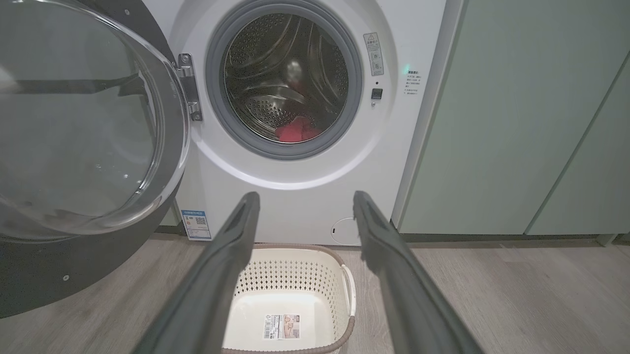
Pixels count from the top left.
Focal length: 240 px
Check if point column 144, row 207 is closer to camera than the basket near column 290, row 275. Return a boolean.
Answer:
true
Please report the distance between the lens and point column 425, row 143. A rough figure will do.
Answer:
585 mm from the camera.
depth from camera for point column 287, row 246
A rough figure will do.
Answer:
It's 591 mm away.
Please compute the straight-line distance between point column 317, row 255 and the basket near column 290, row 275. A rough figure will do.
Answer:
Approximately 100 mm.
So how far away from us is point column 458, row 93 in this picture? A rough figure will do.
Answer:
About 520 mm from the camera.
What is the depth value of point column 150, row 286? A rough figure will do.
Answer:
Close to 661 mm.
